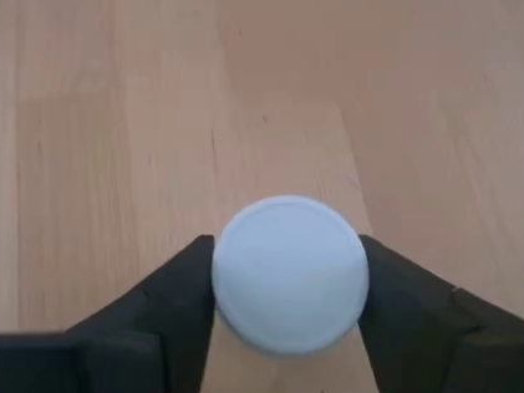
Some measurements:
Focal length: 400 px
> Determine whether the sixth bottle is narrower than 2cm. Reply YES or NO.
NO
